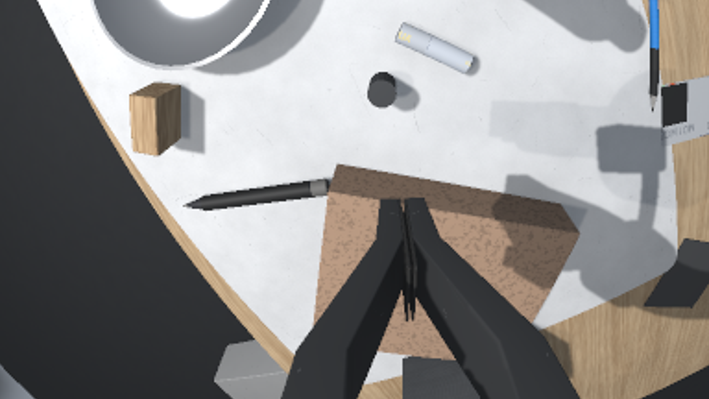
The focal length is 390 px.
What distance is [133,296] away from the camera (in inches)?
61.21

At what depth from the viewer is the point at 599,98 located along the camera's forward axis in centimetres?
24.1

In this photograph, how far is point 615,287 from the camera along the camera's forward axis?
326 mm

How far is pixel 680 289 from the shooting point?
1.064 ft

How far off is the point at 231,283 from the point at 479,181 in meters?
0.245

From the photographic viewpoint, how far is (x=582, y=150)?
262 mm

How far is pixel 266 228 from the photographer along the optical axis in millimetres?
323

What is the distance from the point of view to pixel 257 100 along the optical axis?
268mm

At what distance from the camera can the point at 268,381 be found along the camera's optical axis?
1.394 meters

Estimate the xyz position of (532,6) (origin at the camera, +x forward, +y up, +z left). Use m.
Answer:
(0.217, 0.127, -0.117)

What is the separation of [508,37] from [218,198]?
9.67 inches

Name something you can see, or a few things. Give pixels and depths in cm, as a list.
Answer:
- box [469, 220]: 25.0 cm
- block [156, 117]: 24.1 cm
- pen [652, 19]: 20.0 cm
- battery [434, 47]: 22.6 cm
- cap [383, 89]: 23.0 cm
- marker [263, 194]: 29.3 cm

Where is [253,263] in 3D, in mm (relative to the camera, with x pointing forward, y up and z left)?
(344, -58, 91)
